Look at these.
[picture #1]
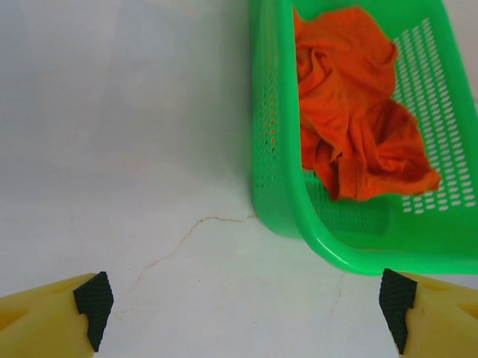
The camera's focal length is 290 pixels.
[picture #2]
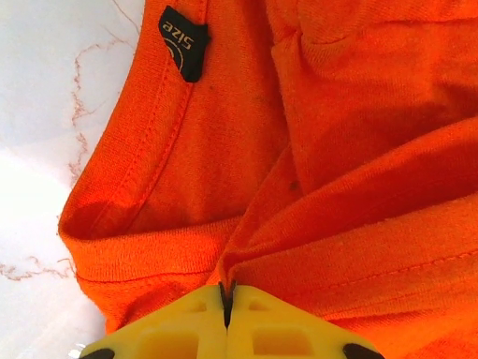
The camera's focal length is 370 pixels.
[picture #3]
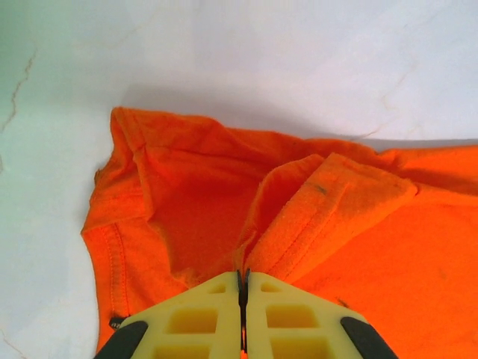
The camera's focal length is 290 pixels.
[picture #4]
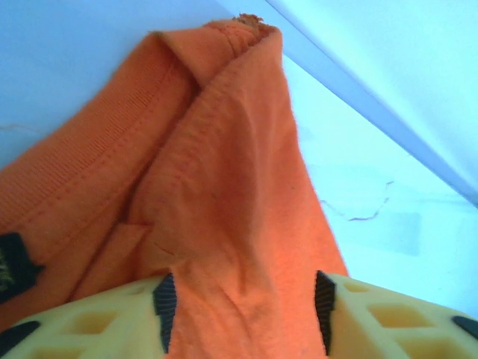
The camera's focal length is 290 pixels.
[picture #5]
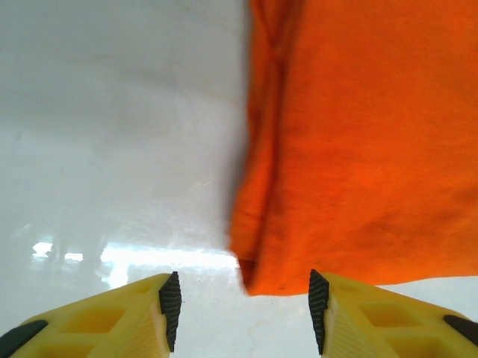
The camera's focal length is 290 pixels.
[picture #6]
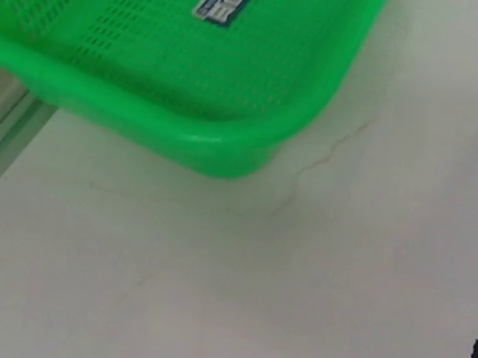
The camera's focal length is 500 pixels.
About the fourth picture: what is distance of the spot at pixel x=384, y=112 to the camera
21.5 centimetres

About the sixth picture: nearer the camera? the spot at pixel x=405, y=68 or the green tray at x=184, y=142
the green tray at x=184, y=142

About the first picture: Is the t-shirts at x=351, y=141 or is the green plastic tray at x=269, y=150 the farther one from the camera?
the t-shirts

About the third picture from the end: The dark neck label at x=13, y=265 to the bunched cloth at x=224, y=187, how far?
5.8 centimetres

